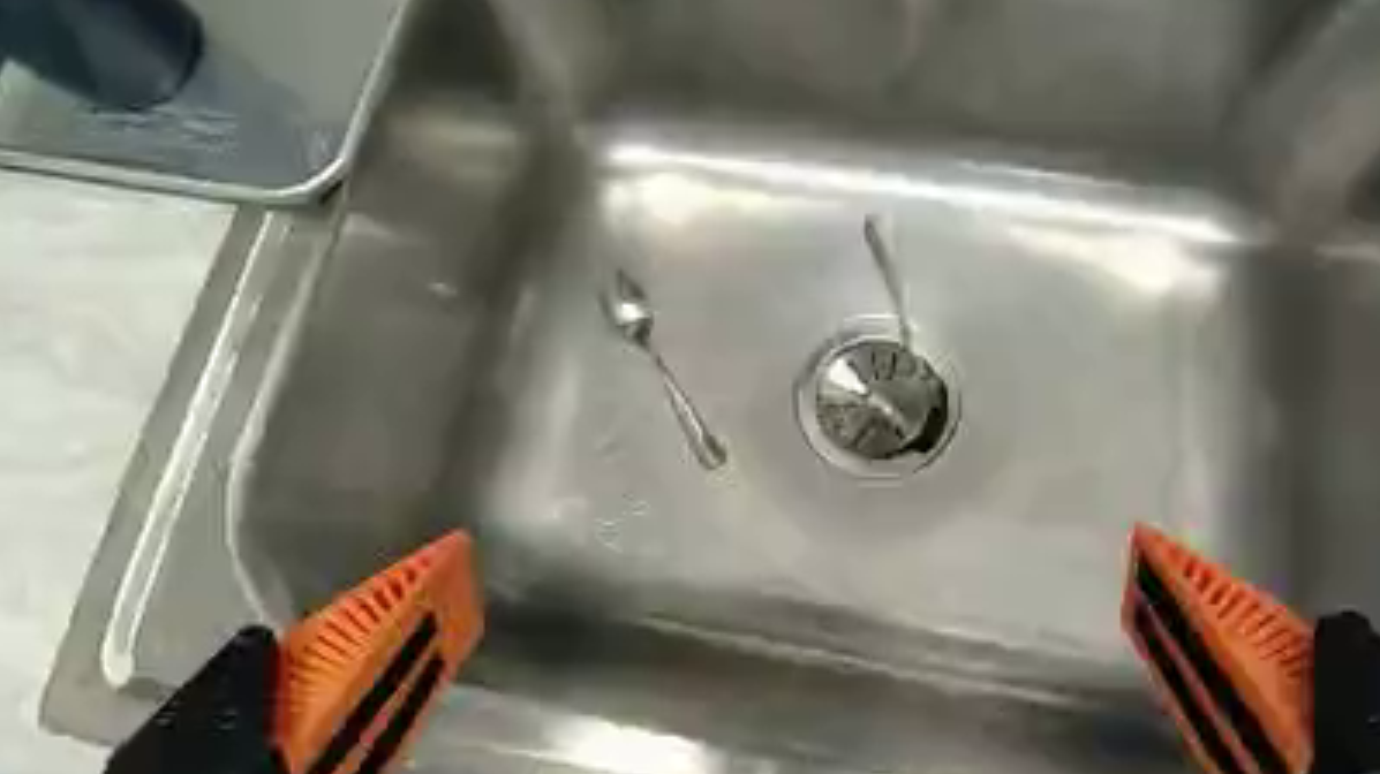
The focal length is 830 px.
Query: Is the drain more than 80 millimeters in width? Return a boolean.
Result: True
Query: please estimate depth for the drain
A rough figure will do.
Result: Approximately 560 millimeters
Query: What's the camera depth reading for the small metal spoon located at [627, 302]? A rough figure will do.
Result: Approximately 577 millimeters
